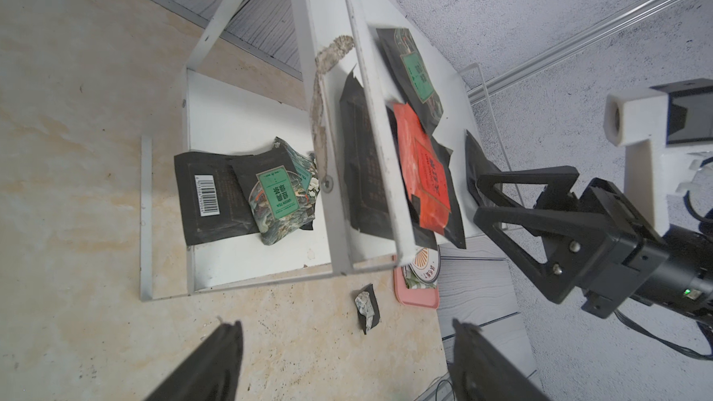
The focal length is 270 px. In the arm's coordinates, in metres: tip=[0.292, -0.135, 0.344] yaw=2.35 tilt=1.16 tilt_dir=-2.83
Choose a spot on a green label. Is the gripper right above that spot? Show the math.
Green label: at (275, 181)
Where the gripper would land: (122, 331)
Error right in the picture ≈ 0.061 m
Error up in the picture ≈ 0.132 m
Picture right, in the arm's axes = (cos(yaw), sin(yaw)) = (cos(2.35), sin(2.35)) = (-0.703, 0.711)
Picture up, in the arm's axes = (-sin(yaw), cos(yaw)) = (-0.711, -0.703)
Move = error right * picture right + error up * picture up = 0.061 * (-0.703, 0.711) + 0.132 * (-0.711, -0.703) = (-0.137, -0.049) m
Target = tip + move = (0.292, -0.135) + (-0.137, -0.049) = (0.155, -0.184) m
Distance to move = sqrt((-0.137)^2 + (-0.049)^2) = 0.145 m
Lined up (within 0.02 m)? 0.145 >= 0.02, so no
